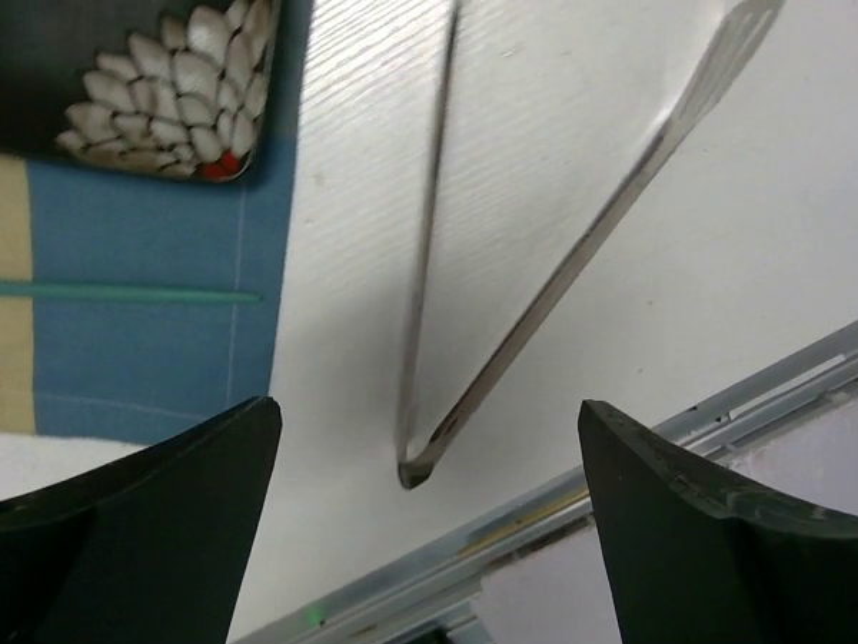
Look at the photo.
The gap between the jaw tips and the dark flowered plate @ (148, 86) is about 18.4 centimeters.
